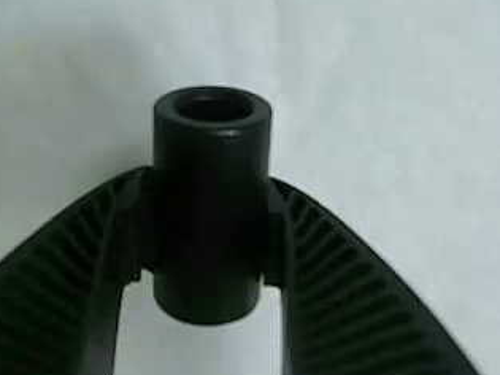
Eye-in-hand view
**How much jaw opening does the black sleeve at pixel (213, 172) require?**
24 millimeters

**how long is the black sleeve at pixel (213, 172)**
44 millimeters

**Give the depth of the black sleeve at pixel (213, 172) relative to the camera.**
121 millimeters

